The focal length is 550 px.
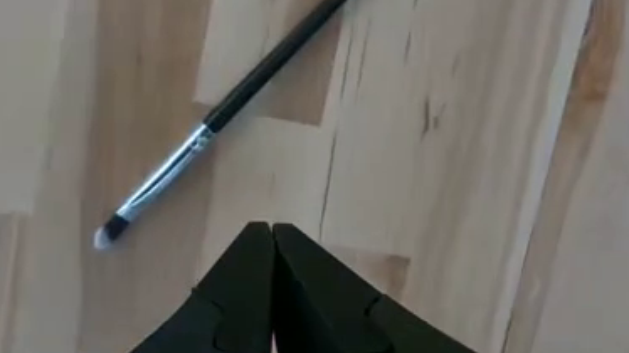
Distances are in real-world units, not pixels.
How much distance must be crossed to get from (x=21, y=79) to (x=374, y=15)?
0.384ft

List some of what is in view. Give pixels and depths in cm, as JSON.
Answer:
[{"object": "dark-handled brush", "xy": [268, 61], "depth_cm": 17.7}]

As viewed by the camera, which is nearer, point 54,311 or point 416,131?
point 54,311

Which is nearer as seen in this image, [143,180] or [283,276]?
[283,276]

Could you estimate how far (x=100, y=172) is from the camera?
170mm

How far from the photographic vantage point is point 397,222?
0.659ft

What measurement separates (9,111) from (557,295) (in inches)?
8.20

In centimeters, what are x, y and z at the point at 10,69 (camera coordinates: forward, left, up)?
(15.7, 9.5, 3.3)

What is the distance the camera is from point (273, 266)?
3.35 inches

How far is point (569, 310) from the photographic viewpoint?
22.7 cm

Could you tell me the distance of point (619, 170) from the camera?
0.728ft

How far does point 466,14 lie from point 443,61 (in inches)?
0.70

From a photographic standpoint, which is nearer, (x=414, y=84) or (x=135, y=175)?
(x=135, y=175)

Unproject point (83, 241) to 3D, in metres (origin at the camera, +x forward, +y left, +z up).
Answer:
(0.172, 0.076, -0.022)

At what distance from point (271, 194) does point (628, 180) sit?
0.447 ft

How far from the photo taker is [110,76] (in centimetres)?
16.6

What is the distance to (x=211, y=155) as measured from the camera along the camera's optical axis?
178 millimetres

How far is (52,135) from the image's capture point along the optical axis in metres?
0.163
